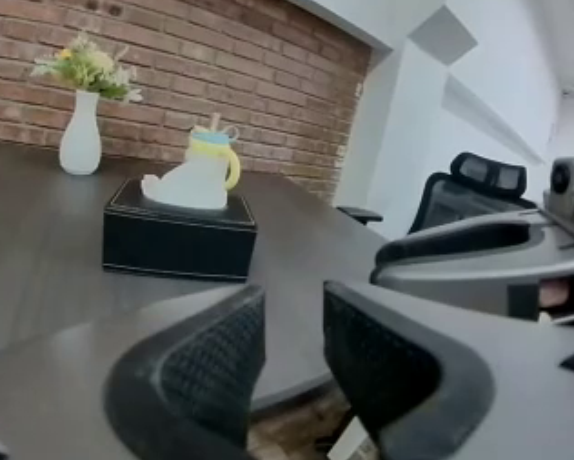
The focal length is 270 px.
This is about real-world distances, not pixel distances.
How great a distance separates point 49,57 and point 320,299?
3.018 ft

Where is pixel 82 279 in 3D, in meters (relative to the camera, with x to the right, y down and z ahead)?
(-0.262, 0.076, 0.320)

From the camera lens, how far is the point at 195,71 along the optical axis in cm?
76.5

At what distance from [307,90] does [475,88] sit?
4.295 feet

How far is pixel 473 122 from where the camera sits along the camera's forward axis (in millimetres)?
1957

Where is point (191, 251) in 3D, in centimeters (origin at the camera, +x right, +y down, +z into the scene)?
(-13.1, 3.3, 37.7)

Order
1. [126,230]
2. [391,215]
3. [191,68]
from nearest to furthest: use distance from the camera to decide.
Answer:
[126,230], [191,68], [391,215]

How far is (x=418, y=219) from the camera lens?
4.037 feet

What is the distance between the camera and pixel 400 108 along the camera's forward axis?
1074 mm

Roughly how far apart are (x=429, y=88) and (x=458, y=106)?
0.861m

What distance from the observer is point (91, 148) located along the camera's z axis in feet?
1.874

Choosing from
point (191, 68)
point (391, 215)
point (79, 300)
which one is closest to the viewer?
point (79, 300)

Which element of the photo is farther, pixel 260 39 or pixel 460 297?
pixel 260 39

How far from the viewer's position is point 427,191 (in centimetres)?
123.9

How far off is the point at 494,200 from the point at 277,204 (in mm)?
961

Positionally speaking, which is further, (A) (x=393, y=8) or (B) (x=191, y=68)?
(A) (x=393, y=8)

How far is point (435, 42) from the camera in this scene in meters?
0.961

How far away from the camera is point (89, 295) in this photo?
303 mm

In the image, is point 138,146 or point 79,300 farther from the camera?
point 138,146

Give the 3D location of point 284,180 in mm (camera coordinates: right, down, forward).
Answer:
(-11, -189, 1059)

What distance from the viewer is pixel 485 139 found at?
2.246 metres

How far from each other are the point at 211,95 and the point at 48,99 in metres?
0.519

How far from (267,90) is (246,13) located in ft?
0.960
